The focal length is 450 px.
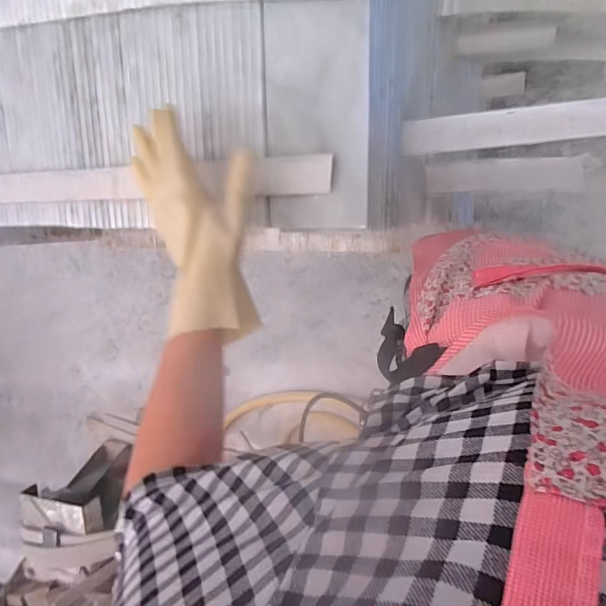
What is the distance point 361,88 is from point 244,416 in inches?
49.36

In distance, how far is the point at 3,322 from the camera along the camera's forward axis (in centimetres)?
201.7

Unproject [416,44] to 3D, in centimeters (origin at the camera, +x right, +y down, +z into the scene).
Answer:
(12.9, -28.8, 51.5)

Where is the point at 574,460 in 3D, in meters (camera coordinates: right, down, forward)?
(0.095, 0.055, 0.151)

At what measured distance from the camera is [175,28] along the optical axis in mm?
474

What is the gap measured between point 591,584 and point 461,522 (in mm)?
40

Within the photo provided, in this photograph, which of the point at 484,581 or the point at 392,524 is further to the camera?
the point at 392,524

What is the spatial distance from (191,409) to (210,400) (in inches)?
0.70

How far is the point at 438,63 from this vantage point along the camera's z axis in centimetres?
58.1

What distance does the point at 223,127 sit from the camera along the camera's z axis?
471mm

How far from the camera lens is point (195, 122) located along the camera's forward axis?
1.587 ft

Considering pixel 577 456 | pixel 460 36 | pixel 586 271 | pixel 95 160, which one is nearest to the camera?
pixel 577 456

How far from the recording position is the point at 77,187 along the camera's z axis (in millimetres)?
569

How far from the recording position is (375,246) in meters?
0.959

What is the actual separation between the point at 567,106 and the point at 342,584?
50.0 cm

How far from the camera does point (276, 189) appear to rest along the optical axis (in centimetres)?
45.8

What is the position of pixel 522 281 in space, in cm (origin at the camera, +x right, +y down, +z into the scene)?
(18.0, -1.7, 36.2)

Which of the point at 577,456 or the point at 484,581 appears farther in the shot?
the point at 577,456

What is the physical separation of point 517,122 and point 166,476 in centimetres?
46.4

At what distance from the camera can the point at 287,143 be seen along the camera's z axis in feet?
1.464

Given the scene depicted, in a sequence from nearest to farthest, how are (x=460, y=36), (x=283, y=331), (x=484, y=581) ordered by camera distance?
1. (x=484, y=581)
2. (x=460, y=36)
3. (x=283, y=331)

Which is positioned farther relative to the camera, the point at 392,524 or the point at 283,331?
the point at 283,331

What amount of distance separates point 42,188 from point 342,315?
899 mm
